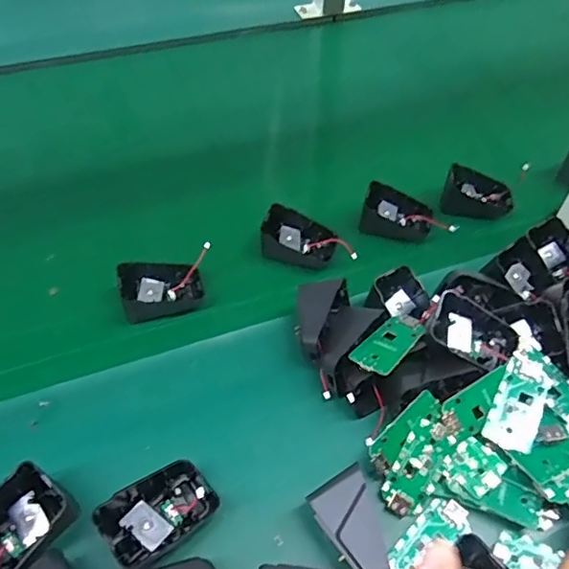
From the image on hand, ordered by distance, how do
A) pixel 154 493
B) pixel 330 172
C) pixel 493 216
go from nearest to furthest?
pixel 154 493, pixel 493 216, pixel 330 172

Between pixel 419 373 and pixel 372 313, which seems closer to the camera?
pixel 419 373

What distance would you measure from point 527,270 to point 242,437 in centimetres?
28.1

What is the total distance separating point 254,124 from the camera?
2.994 feet

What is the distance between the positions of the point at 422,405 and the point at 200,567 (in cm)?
17.7

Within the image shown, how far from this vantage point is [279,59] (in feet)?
2.85

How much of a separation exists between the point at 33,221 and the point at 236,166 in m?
0.39

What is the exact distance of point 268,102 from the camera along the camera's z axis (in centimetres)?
90.6

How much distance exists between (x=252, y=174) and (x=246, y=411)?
0.62 metres

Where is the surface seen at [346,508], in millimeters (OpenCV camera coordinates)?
(37, 136, 330)

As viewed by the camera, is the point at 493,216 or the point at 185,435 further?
the point at 493,216

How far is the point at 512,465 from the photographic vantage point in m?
0.37

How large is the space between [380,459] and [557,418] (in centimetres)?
12.7

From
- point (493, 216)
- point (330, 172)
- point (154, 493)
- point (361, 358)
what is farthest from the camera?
point (330, 172)

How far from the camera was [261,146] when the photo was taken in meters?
0.94

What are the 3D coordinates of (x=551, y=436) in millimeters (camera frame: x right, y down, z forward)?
(180, 102, 366)

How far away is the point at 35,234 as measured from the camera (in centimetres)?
63.1

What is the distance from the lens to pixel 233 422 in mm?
398

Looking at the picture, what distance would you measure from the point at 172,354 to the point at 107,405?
62 millimetres

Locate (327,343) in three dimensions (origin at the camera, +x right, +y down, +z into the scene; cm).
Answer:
(3.2, 4.4, 41.1)

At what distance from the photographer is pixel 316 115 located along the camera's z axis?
0.93m

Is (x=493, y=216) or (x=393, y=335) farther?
(x=493, y=216)

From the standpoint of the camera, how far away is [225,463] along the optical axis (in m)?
0.38
